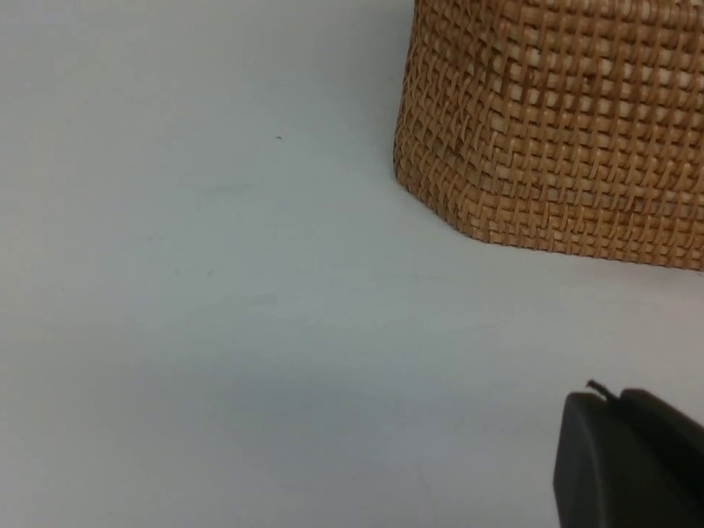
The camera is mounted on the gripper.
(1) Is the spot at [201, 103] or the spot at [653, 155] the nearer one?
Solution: The spot at [653, 155] sits closer.
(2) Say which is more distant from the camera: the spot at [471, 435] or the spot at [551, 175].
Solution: Farther: the spot at [551, 175]
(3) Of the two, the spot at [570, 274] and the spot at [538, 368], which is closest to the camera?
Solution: The closer one is the spot at [538, 368].
